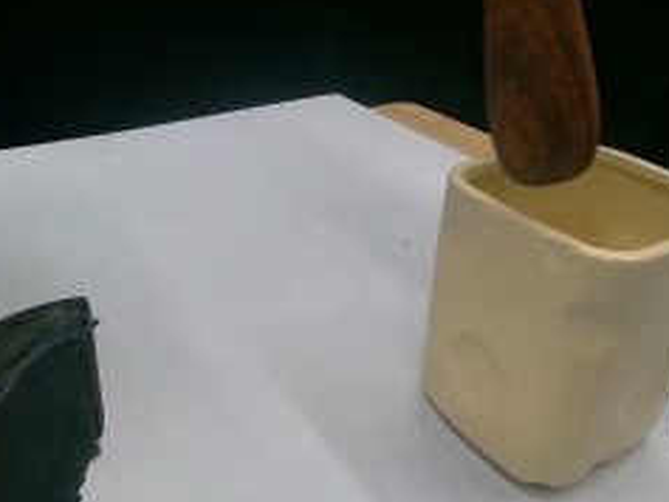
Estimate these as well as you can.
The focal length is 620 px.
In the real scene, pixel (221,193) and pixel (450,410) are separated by 27 cm, point to point.
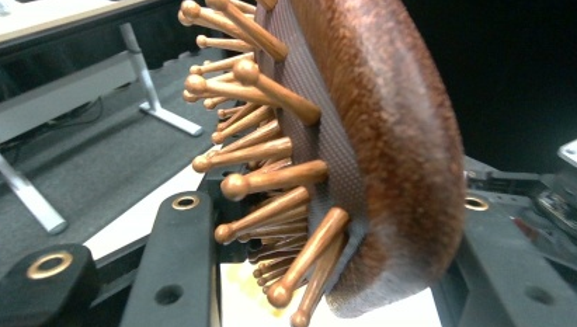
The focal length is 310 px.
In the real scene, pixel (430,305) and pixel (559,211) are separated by 18 cm, point to point.
